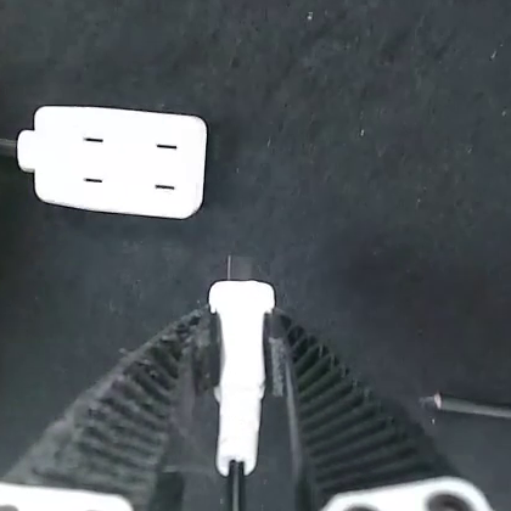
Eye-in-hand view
In terms of width, is the white outlet socket smaller than 57 mm?
[a] Yes [b] No
Answer: [a] Yes
If the white outlet socket stays put, which way does the small white two-prong plug go to reach it, right or left?
[a] left [b] right
Answer: [a] left
Compared to the small white two-prong plug, is the white outlet socket down or up on screen?
[a] down [b] up
Answer: [b] up
